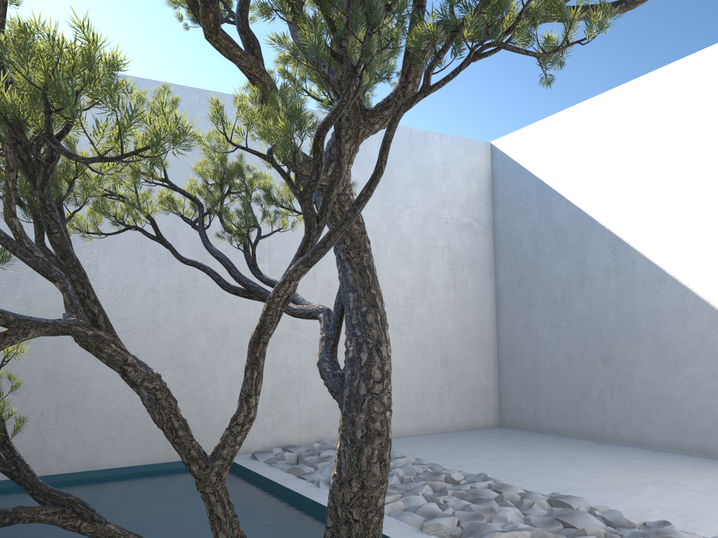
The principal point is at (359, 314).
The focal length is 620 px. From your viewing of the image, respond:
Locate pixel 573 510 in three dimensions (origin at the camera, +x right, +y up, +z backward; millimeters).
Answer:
(947, -869, -2741)

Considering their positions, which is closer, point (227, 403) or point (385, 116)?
point (385, 116)

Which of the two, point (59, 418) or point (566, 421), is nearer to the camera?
point (59, 418)

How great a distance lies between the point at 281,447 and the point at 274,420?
0.22 meters

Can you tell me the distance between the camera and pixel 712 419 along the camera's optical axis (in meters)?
4.13

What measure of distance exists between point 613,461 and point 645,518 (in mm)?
1384

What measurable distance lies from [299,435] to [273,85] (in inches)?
143

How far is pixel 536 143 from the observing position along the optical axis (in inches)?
218

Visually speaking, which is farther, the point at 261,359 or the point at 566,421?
the point at 566,421

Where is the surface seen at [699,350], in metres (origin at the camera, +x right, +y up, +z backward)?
(2.31, -0.25, -4.21)

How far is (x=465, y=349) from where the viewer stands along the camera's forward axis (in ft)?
18.9

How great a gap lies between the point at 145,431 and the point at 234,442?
3.03 meters

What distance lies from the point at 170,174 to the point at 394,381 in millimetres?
2473

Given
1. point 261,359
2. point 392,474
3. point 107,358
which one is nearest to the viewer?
point 107,358

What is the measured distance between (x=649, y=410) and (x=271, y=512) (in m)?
2.93

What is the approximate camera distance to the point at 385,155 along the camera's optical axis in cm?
129

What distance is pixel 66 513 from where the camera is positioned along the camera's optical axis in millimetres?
1580

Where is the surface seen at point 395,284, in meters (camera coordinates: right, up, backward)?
(0.32, 0.26, -5.43)

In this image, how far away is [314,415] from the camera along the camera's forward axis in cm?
497

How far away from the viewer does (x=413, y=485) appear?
343 cm

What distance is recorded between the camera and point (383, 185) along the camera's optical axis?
5.42 m

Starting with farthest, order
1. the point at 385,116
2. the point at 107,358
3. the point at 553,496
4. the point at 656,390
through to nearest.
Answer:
the point at 656,390 → the point at 553,496 → the point at 385,116 → the point at 107,358

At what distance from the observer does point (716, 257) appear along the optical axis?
4.12m
